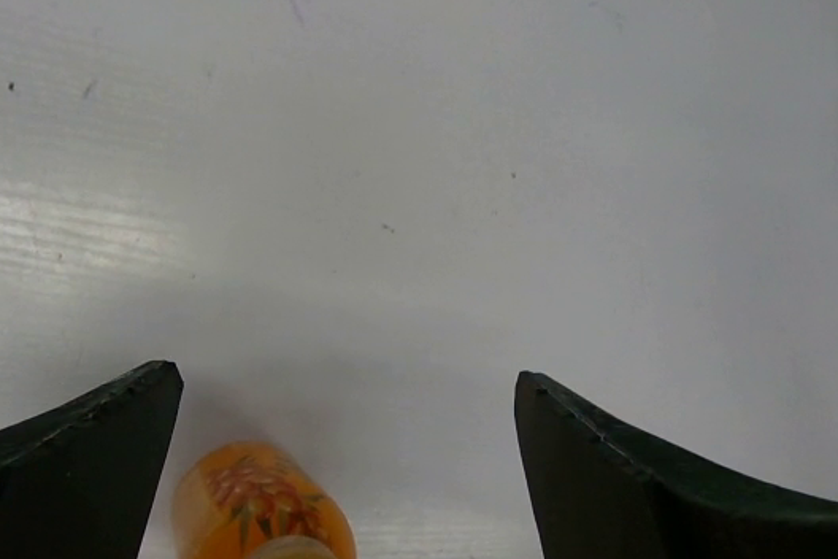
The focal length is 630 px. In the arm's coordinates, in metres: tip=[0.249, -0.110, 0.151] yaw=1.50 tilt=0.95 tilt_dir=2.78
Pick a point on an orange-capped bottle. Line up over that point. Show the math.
Orange-capped bottle: pixel (264, 542)
Spot straight below the gripper: (236, 350)
Error right in the picture ~ -0.006 m, ignoring height (the point only appears right of the landing spot because of the viewpoint)
Error up in the picture ~ -0.056 m
Picture right, in the arm's axes = (cos(yaw), sin(yaw)) = (cos(1.50), sin(1.50)) = (0.071, 0.997)
Picture up, in the arm's axes = (-sin(yaw), cos(yaw)) = (-0.997, 0.071)
Move = error right * picture right + error up * picture up = -0.006 * (0.071, 0.997) + (-0.056) * (-0.997, 0.071) = (0.055, -0.010) m
Goal = tip + move = (0.249, -0.110) + (0.055, -0.010) = (0.304, -0.120) m
Length of the move = sqrt(0.055**2 + (-0.010)**2) = 0.056 m
Lined up before the move (within 0.02 m)? 0.056 >= 0.02, so no
